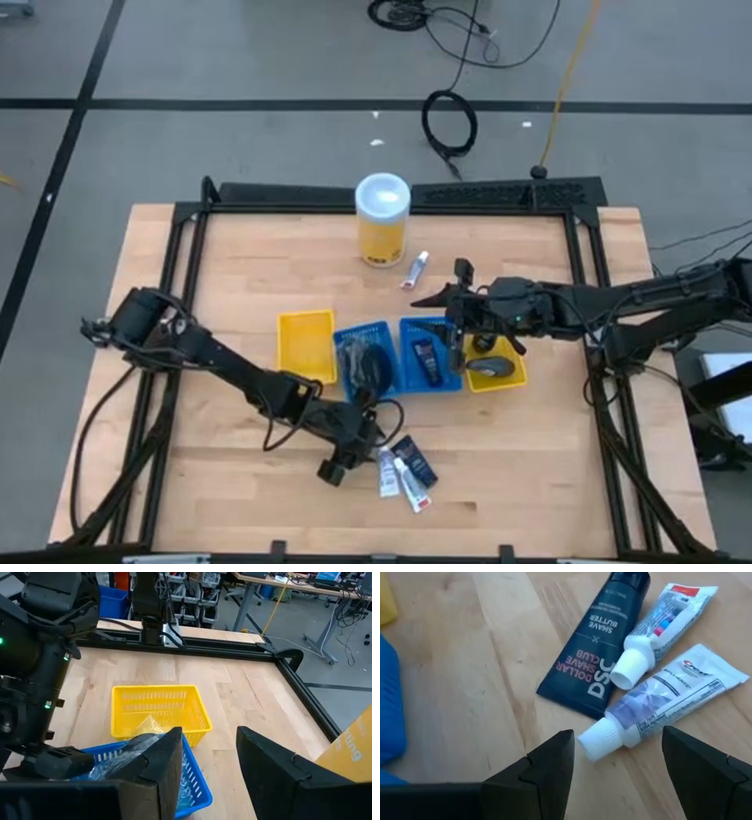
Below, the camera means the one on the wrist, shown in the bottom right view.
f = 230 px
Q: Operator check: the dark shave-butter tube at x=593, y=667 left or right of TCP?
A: The dark shave-butter tube at x=593, y=667? left.
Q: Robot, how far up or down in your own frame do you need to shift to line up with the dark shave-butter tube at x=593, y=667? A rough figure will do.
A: I'd say 1 in up.
